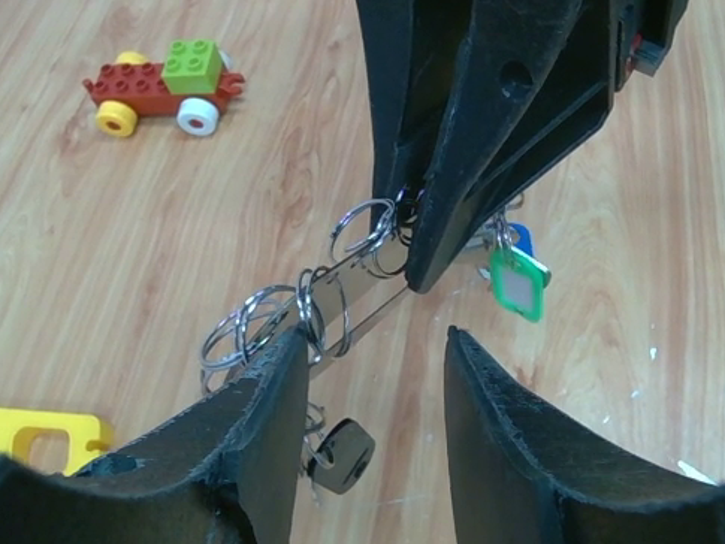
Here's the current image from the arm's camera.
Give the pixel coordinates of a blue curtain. I can't answer that: there isn't a blue curtain in the photo.
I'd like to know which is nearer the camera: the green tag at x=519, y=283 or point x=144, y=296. Depth-wise, of the green tag at x=519, y=283 and point x=144, y=296, the nearer is the green tag at x=519, y=283.
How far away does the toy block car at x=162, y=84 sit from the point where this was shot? By my estimate, the toy block car at x=162, y=84 is 457 mm from the camera.
